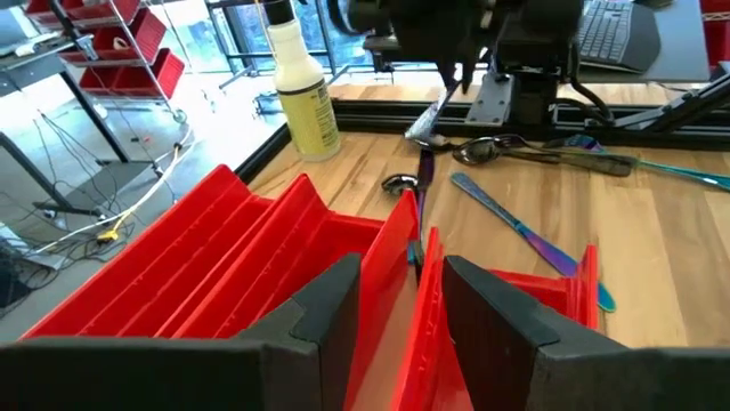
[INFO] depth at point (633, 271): 321 millimeters
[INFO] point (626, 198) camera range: 388 millimeters
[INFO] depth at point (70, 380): 35 millimeters
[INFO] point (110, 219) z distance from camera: 2344 millimeters
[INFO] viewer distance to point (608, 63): 764 millimeters
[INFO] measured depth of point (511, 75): 475 millimeters
